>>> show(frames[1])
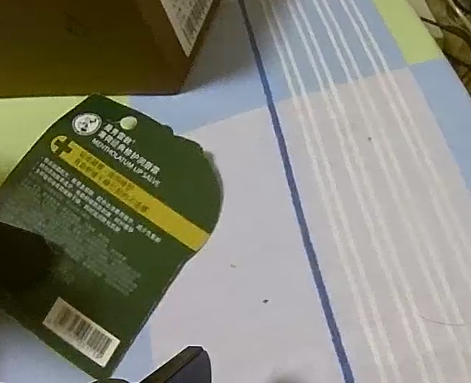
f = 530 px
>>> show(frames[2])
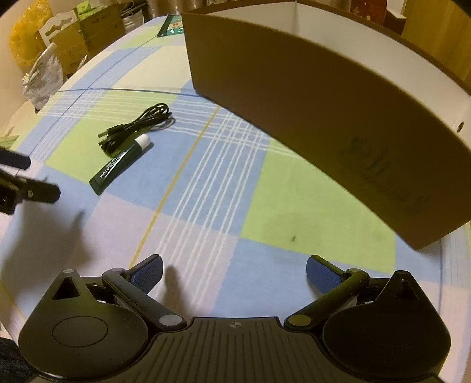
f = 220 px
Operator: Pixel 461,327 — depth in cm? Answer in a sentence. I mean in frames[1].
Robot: The z-distance from the camera to pixel 461,327 is 18.2 centimetres.
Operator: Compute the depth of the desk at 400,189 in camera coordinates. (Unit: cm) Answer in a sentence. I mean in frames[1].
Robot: The camera sees the desk at 400,189 at a depth of 22.1 centimetres.
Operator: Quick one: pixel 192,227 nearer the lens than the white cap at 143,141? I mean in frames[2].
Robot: Yes
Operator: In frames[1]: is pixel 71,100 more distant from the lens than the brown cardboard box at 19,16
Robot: Yes
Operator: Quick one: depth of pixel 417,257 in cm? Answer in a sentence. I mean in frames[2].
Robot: The estimated depth of pixel 417,257 from the camera is 15.2 centimetres.
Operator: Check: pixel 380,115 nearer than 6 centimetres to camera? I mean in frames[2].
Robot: No
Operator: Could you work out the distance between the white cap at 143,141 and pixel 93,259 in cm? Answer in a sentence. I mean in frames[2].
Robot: As the crow flies, the white cap at 143,141 to pixel 93,259 is 12.7 centimetres.
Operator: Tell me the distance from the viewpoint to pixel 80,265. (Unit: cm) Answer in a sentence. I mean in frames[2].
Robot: The camera depth at pixel 80,265 is 15.7 centimetres.
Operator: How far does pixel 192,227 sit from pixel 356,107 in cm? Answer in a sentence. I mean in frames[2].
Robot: Measured point to point, pixel 356,107 and pixel 192,227 are 15.4 centimetres apart.
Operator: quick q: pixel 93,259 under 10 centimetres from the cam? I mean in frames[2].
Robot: No
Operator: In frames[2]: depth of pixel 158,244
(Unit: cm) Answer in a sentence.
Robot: Looking through the camera, pixel 158,244 is about 16.8 centimetres away.
